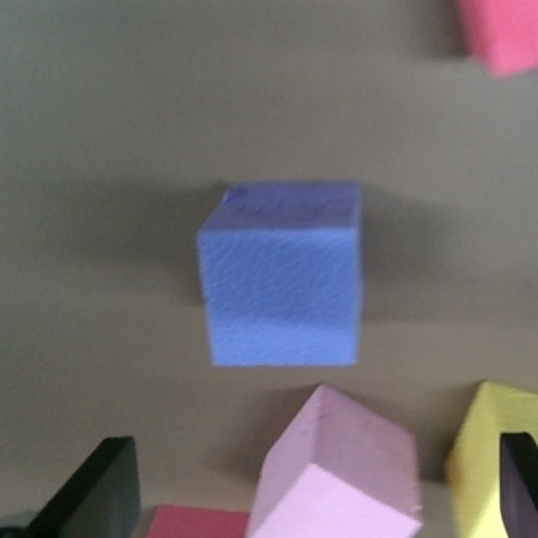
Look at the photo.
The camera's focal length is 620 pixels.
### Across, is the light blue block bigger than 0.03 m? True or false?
true

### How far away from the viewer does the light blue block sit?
roughly 0.227 m

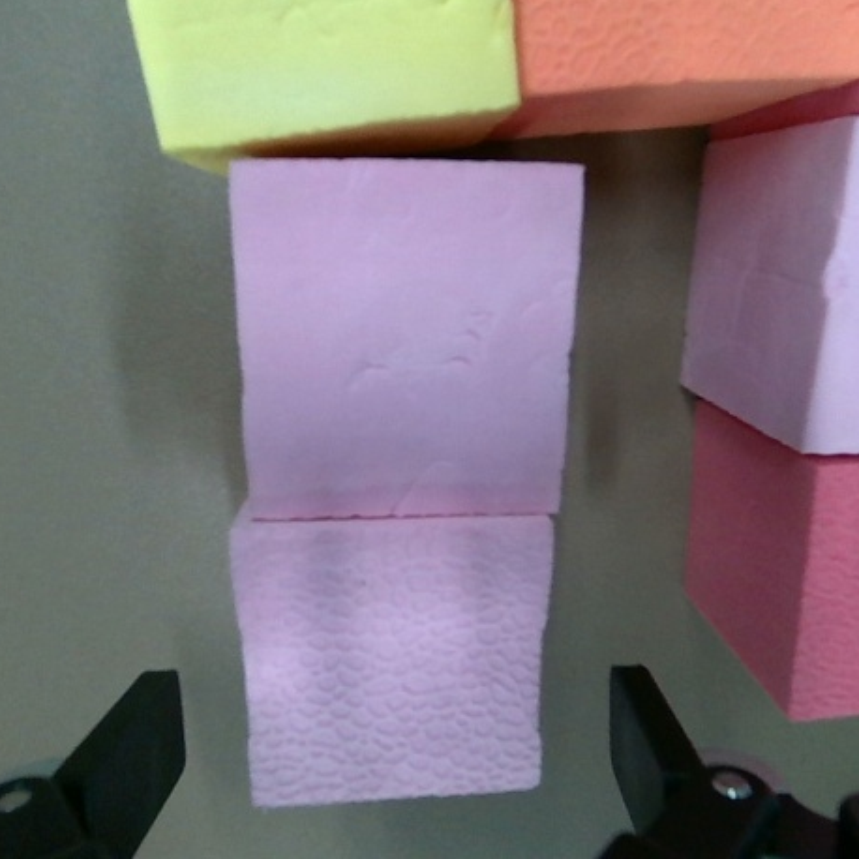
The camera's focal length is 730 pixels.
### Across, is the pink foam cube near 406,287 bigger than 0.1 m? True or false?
false

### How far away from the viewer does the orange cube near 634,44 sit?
roughly 0.114 m

